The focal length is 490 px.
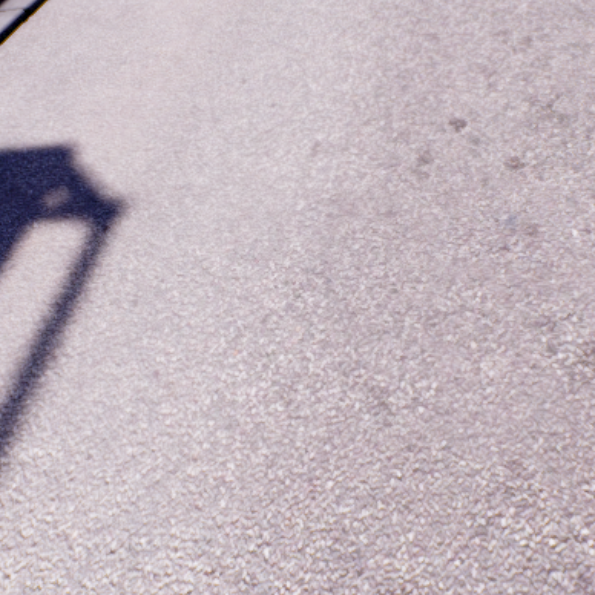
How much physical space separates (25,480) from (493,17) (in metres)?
2.54

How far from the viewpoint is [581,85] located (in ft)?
5.93

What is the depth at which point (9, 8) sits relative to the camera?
332 cm

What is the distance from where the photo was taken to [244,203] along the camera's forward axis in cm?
178

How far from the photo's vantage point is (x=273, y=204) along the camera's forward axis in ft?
5.73

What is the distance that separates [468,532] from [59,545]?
945 millimetres

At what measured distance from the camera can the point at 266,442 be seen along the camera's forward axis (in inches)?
49.9

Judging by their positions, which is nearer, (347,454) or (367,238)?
(347,454)

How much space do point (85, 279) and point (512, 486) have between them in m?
1.42

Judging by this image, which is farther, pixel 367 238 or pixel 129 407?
pixel 367 238

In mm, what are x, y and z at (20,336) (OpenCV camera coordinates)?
(-929, 125, 1608)

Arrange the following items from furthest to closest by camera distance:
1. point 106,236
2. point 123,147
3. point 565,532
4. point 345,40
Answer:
point 345,40
point 123,147
point 106,236
point 565,532

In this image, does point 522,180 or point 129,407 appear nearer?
point 129,407

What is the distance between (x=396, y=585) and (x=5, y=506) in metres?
0.99

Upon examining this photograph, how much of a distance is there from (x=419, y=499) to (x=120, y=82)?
7.95 feet

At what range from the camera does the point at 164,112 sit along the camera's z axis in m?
2.24

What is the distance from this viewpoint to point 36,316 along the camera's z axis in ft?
5.40

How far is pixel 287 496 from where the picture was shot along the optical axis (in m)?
1.19

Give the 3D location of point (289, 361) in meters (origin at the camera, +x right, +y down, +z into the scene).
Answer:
(-0.03, 0.17, 1.38)

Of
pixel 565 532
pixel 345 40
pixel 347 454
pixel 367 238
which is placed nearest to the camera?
pixel 565 532

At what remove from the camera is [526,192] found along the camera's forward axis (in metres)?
1.57

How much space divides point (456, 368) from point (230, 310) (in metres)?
0.66

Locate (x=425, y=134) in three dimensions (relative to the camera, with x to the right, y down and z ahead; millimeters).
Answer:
(474, -616, 1811)
